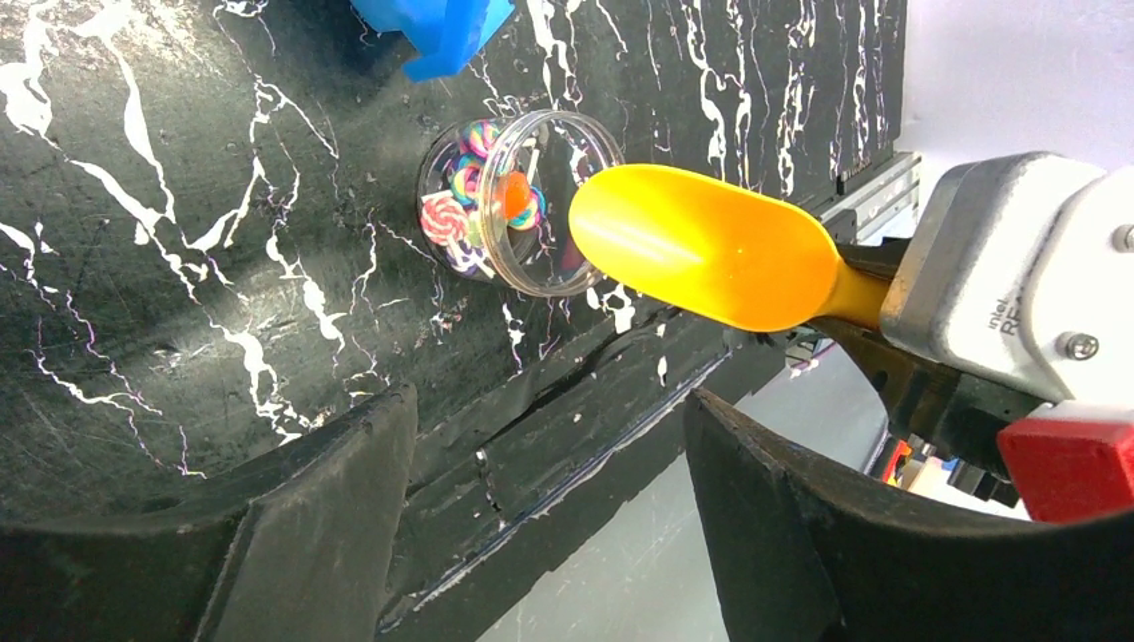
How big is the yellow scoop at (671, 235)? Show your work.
Actual span ~ 12.5 cm
Edges: (571, 202), (842, 292)
Span in the image = sqrt((842 - 571)**2 + (292 - 202)**2) = 286 px
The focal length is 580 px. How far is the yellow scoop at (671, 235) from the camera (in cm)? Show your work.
Depth = focal length * actual span / span in the image = 580 * 12.5 / 286 = 25.3 cm
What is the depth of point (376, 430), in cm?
11.6
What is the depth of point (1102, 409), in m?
0.101
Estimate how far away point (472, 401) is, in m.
0.323
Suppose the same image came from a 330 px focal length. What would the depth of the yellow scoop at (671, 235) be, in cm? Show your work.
Depth = focal length * actual span / span in the image = 330 * 12.5 / 286 = 14.4 cm
